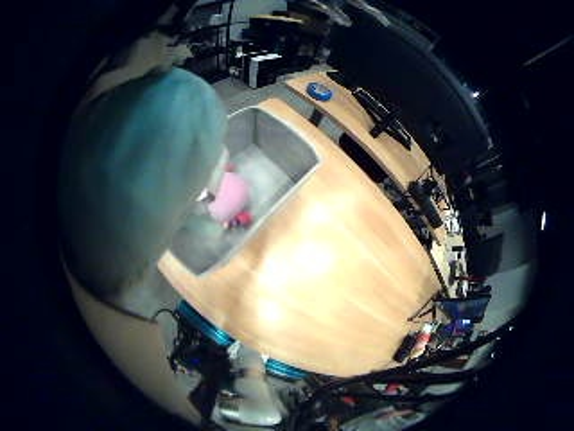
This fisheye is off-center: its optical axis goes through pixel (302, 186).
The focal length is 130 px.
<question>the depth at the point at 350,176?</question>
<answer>approx. 20.2 inches</answer>
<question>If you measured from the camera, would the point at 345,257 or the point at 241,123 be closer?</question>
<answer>the point at 241,123</answer>
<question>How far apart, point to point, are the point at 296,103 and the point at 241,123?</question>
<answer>approx. 68.2 inches</answer>
